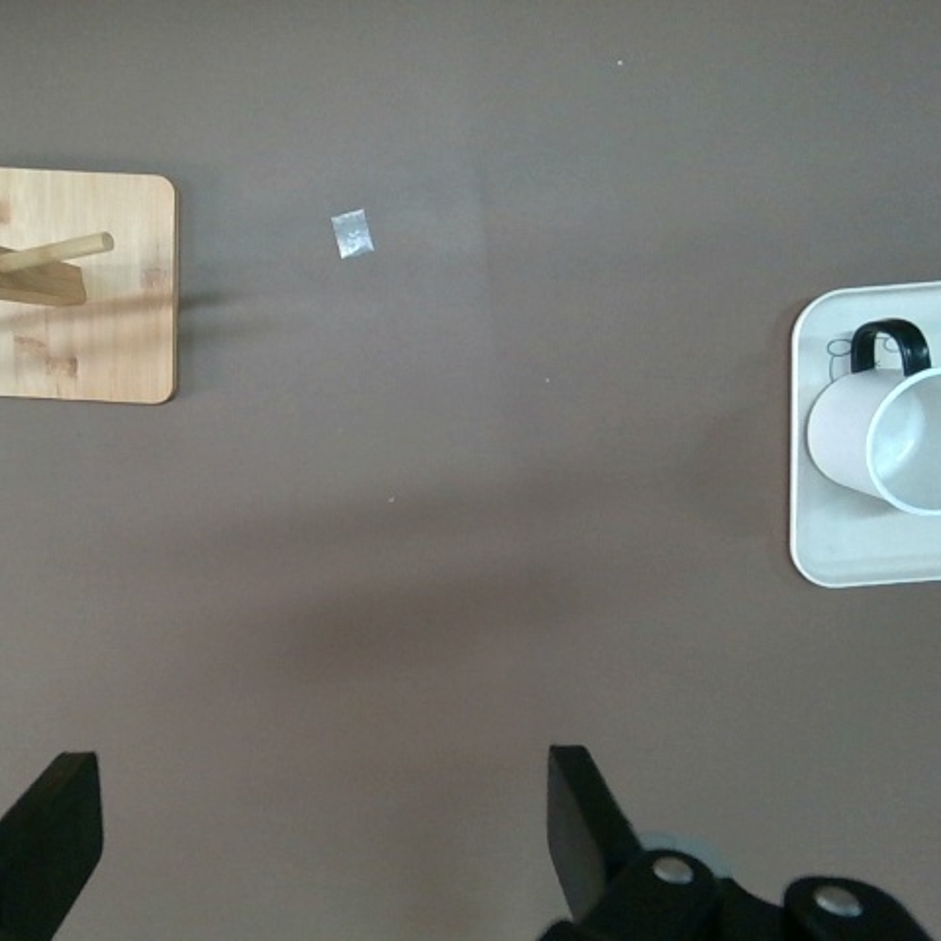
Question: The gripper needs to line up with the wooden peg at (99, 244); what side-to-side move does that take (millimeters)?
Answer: 132 mm to the left.

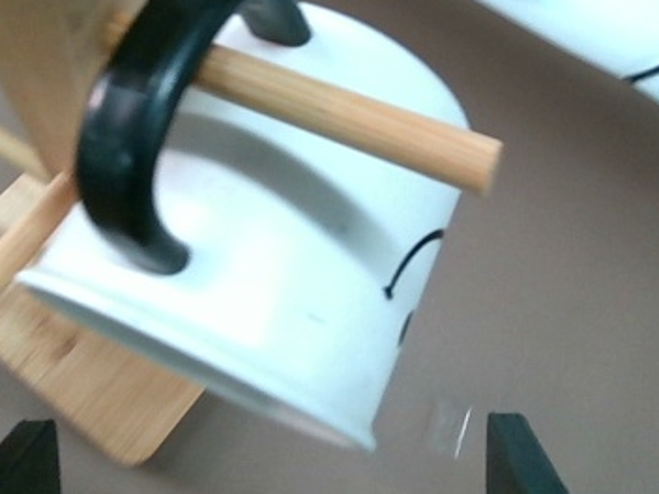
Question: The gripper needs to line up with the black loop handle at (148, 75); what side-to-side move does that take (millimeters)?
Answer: 18 mm to the left.

